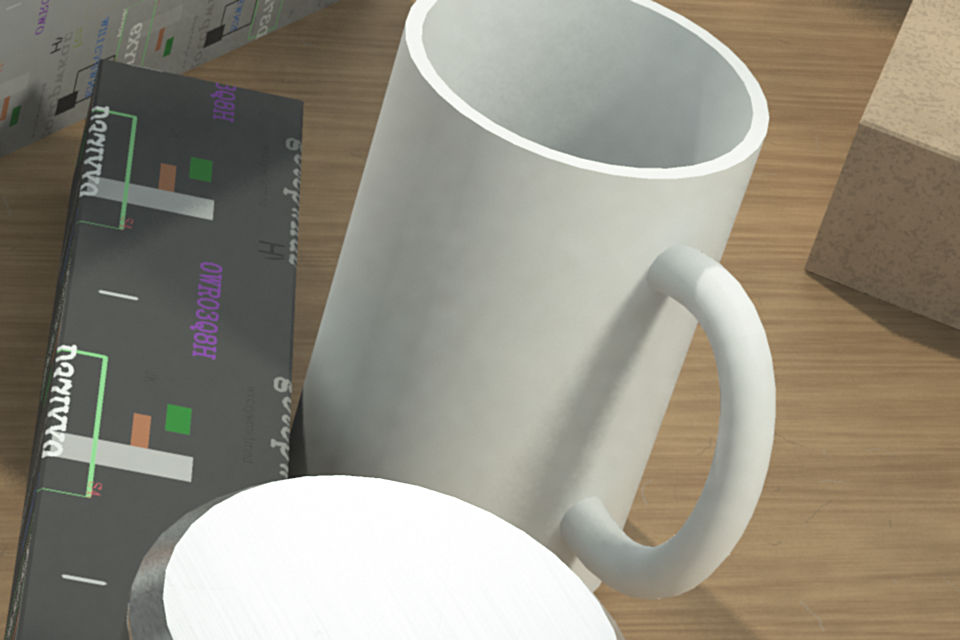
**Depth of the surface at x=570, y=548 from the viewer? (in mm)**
about 628 millimeters

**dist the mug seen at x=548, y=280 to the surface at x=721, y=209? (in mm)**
about 35 millimeters

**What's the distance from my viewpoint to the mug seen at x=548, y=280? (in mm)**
about 591 millimeters

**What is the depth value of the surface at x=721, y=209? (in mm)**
about 598 millimeters

